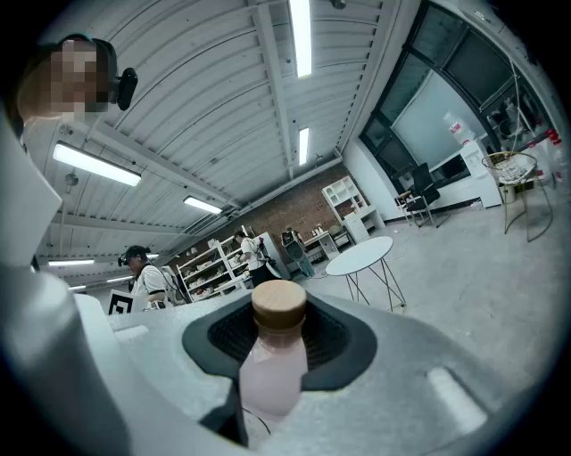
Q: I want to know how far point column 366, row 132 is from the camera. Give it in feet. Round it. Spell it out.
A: Nine feet.
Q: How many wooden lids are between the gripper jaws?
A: One
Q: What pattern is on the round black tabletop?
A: The round tabletop is plain white, not black.
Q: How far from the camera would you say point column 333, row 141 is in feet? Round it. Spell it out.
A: Eleven feet.
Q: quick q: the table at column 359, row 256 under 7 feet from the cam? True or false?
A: True.
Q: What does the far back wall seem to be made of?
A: Brick
